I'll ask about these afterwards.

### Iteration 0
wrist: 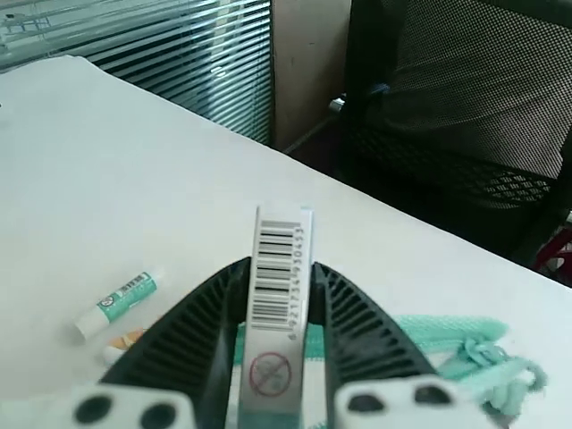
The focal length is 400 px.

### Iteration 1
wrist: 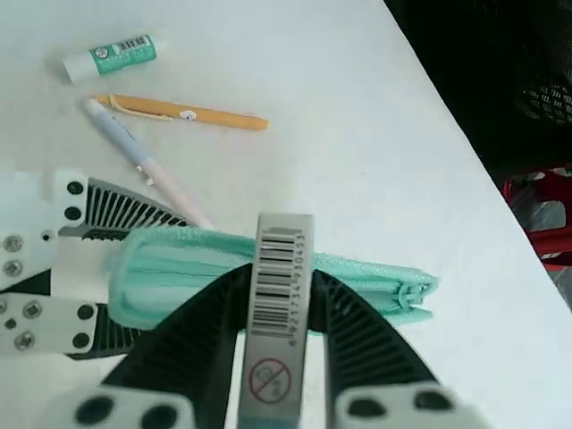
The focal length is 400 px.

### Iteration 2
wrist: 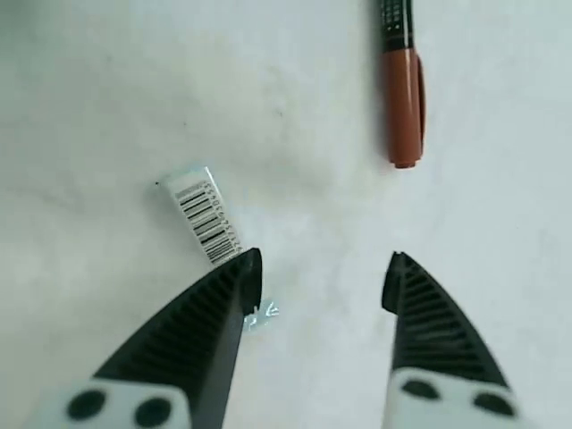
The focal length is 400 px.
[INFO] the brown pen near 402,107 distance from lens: 0.164 m
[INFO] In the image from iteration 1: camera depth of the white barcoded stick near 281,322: 0.115 m
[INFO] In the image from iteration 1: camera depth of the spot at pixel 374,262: 0.407 m
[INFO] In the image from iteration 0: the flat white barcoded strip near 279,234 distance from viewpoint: 0.122 m
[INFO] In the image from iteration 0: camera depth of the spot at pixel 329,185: 0.517 m
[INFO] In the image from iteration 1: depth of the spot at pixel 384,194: 0.423 m
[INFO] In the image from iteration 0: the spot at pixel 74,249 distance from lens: 0.380 m
